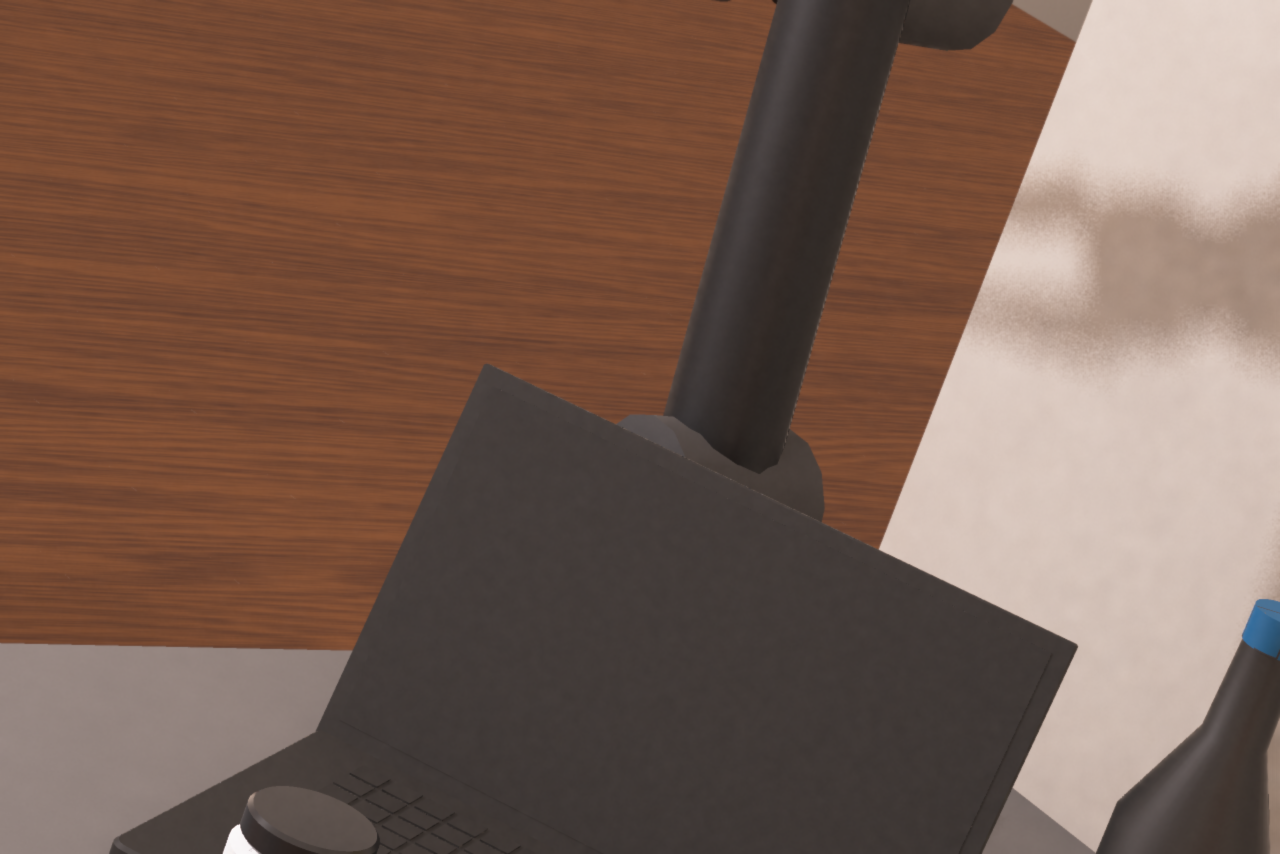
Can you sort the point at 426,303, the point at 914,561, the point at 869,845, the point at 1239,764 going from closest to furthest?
the point at 1239,764, the point at 869,845, the point at 914,561, the point at 426,303

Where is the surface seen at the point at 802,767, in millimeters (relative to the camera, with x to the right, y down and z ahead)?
(80, 168, 2207)

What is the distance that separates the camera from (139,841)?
82.04 inches

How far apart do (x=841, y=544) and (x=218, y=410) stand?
2.506 m

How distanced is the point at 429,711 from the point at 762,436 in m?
0.219

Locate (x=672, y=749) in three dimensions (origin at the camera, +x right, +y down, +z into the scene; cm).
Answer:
(1.6, 16.0, 222.5)

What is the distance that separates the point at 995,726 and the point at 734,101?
4541 mm

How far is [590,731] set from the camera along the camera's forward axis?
88.09 inches

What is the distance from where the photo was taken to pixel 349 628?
4.223 m

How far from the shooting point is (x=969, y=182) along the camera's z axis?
6.712m

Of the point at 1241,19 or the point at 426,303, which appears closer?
the point at 1241,19

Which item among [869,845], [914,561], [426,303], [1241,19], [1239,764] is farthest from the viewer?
[426,303]

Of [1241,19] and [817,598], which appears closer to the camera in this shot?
[817,598]

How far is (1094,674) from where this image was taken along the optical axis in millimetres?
2527

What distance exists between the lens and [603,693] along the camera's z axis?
2237 millimetres

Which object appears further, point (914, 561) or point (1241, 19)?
point (914, 561)

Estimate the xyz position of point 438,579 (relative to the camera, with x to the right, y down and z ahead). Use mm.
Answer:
(-102, 77, 2265)

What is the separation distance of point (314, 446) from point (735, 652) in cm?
246.7

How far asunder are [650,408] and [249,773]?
297.8 cm

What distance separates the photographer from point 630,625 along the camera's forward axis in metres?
2.236

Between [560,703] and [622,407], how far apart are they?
289.2 centimetres

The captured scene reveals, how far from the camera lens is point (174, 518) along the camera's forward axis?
4.332m

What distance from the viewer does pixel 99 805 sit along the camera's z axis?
2.134 metres
